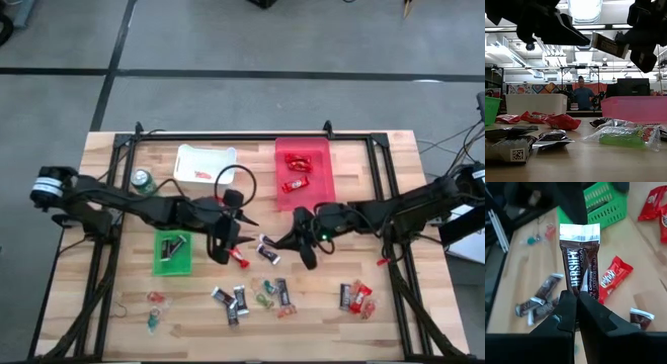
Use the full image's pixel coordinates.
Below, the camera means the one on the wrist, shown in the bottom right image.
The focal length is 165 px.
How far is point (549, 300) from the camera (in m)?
0.322
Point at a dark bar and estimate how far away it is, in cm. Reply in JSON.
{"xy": [580, 265], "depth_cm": 11.3}
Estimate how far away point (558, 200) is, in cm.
14.3
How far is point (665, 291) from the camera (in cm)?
22.5
